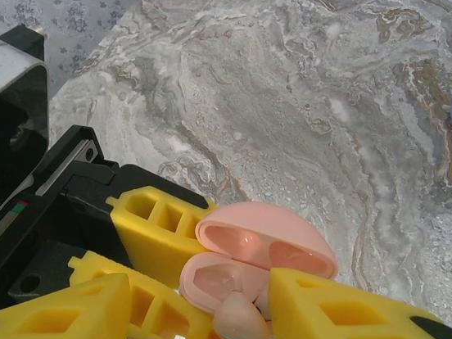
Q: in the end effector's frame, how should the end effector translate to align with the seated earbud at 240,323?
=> right by 1.2 centimeters, down by 0.9 centimeters
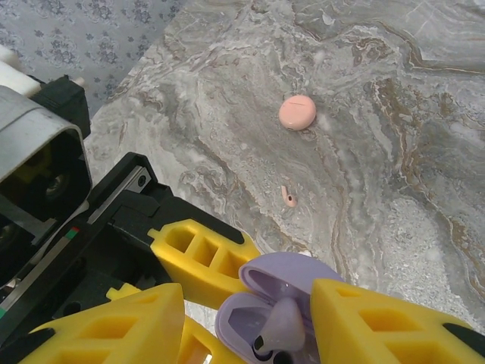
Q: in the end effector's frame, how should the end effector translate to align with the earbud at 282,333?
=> right by 1.2 centimeters, down by 1.7 centimeters
